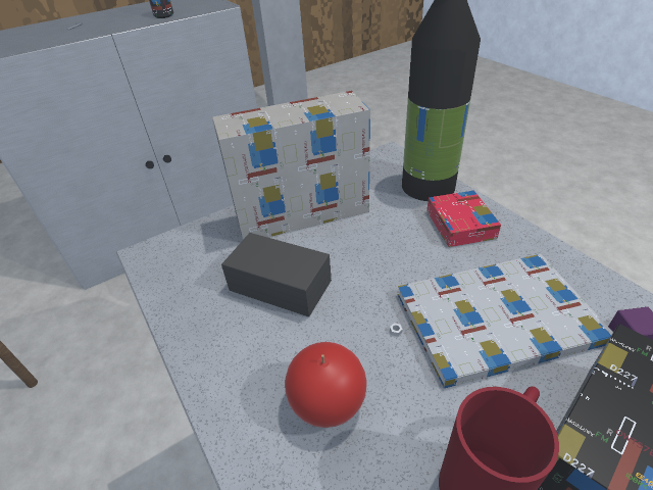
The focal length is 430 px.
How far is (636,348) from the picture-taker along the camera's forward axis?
1.268ft

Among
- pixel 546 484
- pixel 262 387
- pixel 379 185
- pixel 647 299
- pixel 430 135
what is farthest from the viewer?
pixel 379 185

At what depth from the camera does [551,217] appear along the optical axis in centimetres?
172.9

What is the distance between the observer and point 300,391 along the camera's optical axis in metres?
0.392

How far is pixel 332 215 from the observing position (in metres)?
0.662

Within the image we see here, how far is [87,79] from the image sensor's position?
1225 millimetres

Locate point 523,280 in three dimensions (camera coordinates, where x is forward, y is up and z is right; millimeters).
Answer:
(537, -44, 244)

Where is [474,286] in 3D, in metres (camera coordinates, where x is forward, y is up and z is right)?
(0.534, -0.051, 0.183)

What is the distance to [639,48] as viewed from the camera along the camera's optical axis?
2.269m

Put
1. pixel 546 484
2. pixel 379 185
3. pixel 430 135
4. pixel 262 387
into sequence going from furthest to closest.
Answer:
1. pixel 379 185
2. pixel 430 135
3. pixel 262 387
4. pixel 546 484

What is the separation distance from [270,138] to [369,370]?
30.6cm

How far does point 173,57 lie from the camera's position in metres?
1.323

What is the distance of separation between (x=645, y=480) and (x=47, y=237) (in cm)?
206.9

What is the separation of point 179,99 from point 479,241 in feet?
3.755

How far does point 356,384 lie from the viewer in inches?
15.63

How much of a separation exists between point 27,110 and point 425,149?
44.60 inches

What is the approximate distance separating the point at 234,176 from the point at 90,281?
4.130 feet

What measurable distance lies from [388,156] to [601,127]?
1999mm

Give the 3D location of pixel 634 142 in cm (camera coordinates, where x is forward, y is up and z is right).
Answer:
(211.7, 50.1, 150.2)

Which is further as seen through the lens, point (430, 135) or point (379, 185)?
point (379, 185)

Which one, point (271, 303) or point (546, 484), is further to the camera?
point (271, 303)

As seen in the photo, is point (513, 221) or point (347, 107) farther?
point (513, 221)

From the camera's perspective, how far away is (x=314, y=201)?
2.083ft
